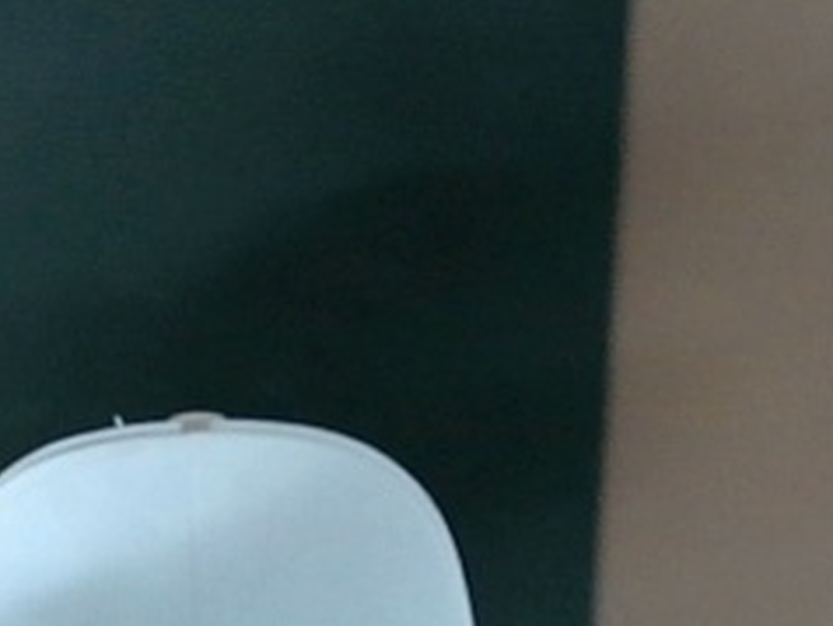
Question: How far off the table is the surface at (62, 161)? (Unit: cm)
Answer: 0.0

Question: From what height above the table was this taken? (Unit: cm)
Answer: 22.2

